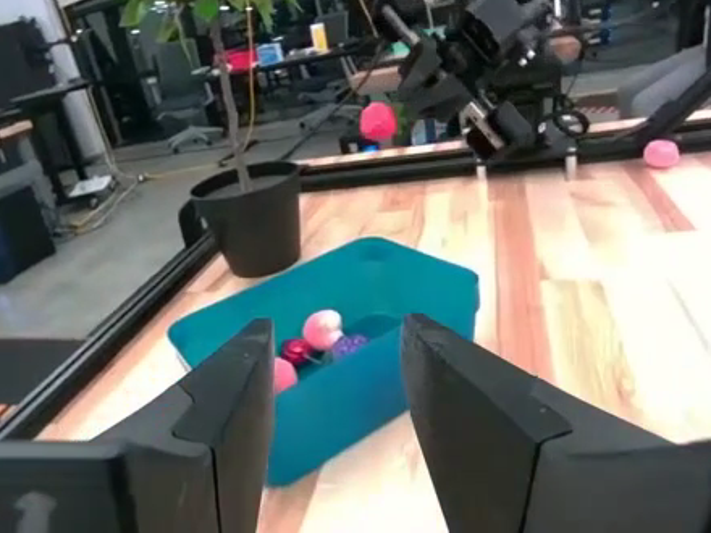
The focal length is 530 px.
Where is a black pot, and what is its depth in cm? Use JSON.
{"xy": [251, 217], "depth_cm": 53.3}
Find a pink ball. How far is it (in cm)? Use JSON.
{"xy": [660, 152], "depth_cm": 60.8}
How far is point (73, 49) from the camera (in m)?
4.627
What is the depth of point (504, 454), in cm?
6.5
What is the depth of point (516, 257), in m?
0.495
